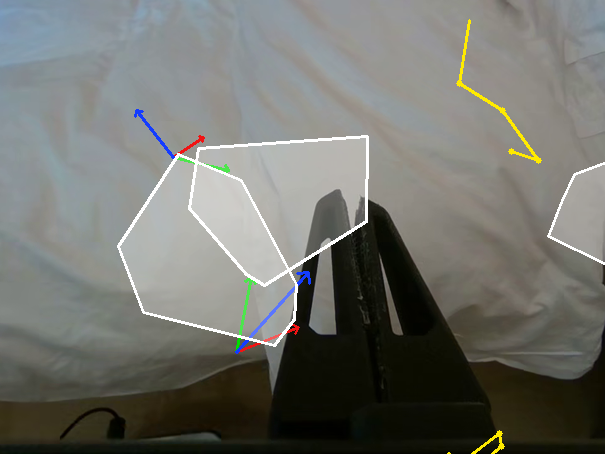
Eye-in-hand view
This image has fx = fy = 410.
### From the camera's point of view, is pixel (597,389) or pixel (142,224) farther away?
pixel (597,389)

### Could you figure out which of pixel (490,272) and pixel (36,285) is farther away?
pixel (36,285)

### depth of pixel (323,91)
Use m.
0.453m

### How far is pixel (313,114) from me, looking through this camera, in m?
0.442m

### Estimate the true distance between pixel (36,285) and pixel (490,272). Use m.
0.487m

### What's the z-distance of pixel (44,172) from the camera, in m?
0.507m

